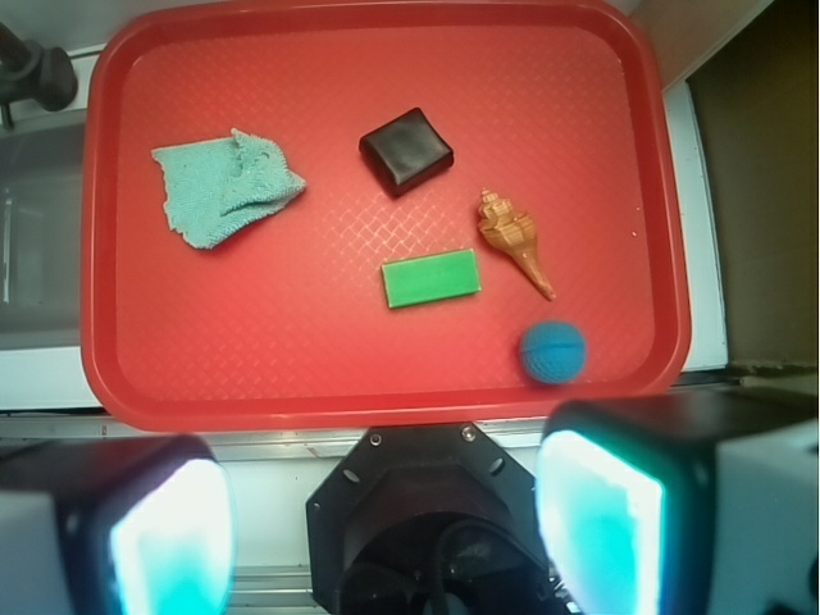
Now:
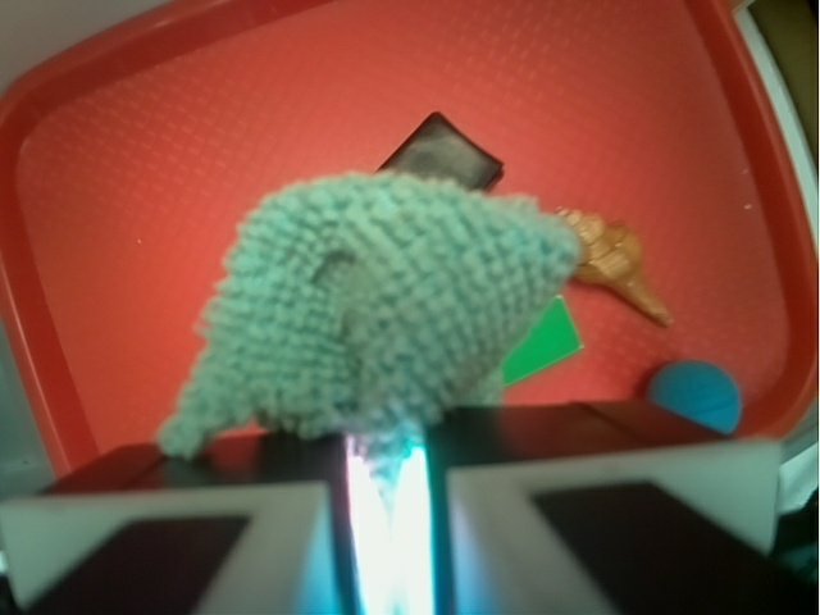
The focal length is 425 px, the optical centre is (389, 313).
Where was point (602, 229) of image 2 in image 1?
[509, 209]
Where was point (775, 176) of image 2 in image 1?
[661, 215]
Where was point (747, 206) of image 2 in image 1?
[634, 233]
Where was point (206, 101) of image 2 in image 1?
[272, 67]
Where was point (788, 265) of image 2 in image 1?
[660, 284]
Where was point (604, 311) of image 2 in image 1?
[506, 277]
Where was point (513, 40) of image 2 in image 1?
[487, 81]
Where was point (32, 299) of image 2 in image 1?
[109, 160]
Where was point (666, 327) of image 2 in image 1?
[551, 301]
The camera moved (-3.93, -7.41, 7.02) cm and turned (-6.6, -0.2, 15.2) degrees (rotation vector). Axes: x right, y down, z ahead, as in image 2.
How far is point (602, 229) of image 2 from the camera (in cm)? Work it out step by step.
Same point in image 1: (509, 209)
Lens distortion: small
Corrected for the turn = (509, 209) rotated by (6.6, 0.2, -15.2) degrees = (476, 126)
Shift in x = 476 - 602 = -126 px
Pixels from centre = 476 - 389 = 87 px
Depth = (focal length * move right - pixels from centre * move ahead) / shift = (425 * (-3.93) - 87 * 7.02) / (-126) = (-1670.25 - 610.74) / (-126) = -2280.99 / (-126) = 18.1 cm
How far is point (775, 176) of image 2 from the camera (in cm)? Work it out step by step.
Same point in image 1: (661, 215)
Lens distortion: too large to triangulate
Depth ~ 19.5 cm
